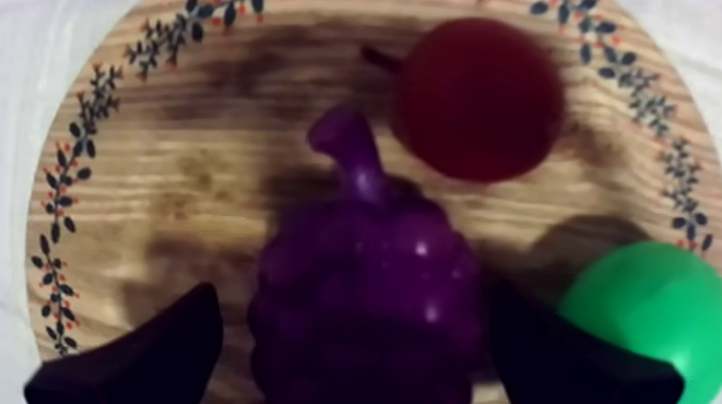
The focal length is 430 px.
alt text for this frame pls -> Wrist camera view of a gripper over a purple toy bunch of grapes on a decorated wooden board, with red and green round objects nearby.
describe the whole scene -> The camera looks down at a round wooden board or plate with a painted border of dark leaves and red berries, sitting on a whitish surface. A purple plastic-looking bunch of grapes is at the bottom center between two dark gripper fingers. A dark red round fruit with a stem is above it to the right, and a shiny green round object is cut off by the right edge.
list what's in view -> A purple bunch of grapes, a dark red round fruit with a stem, a shiny green round object, a wooden board with a leaf-and-berry border, a whitish surface under it, and two dark gripper fingers.
Find the distance between the small red fruit at pixel (480, 95) and the camera. Report lengths in millimeters. Reply in plain English. -> I'd say 97 mm.
